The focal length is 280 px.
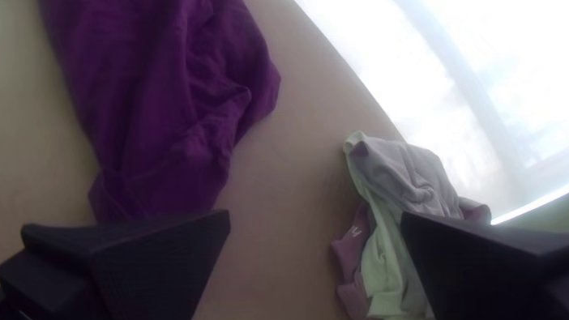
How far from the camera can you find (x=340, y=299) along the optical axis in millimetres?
306

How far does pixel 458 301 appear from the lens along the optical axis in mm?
61

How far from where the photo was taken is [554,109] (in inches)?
18.05

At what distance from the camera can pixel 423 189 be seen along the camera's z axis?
0.346 meters

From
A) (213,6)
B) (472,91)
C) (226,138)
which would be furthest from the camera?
(472,91)

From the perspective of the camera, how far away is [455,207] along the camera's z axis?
36.4cm

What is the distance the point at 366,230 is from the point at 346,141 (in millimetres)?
143

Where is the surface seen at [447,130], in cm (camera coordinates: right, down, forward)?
(46.2, -8.0, 69.3)

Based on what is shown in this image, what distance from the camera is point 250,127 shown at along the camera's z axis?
1.112 ft

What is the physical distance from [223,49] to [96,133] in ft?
0.648

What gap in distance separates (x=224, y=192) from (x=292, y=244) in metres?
0.096

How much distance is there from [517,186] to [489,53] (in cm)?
40.8

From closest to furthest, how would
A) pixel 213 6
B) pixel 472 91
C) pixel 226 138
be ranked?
pixel 226 138
pixel 213 6
pixel 472 91

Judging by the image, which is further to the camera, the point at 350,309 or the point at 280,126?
the point at 280,126

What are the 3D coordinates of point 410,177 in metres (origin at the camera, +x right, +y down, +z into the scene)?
(0.173, 0.026, 0.358)

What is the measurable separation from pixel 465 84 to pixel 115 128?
0.760m

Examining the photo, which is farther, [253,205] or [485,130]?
[485,130]

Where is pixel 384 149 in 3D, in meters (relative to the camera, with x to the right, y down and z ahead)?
(0.137, -0.014, 0.366)

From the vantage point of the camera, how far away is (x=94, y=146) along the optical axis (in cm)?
21.9

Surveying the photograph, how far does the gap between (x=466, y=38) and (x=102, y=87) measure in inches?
29.75

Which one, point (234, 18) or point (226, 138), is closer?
point (226, 138)

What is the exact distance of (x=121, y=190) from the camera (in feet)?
0.691

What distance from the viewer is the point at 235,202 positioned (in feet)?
0.950
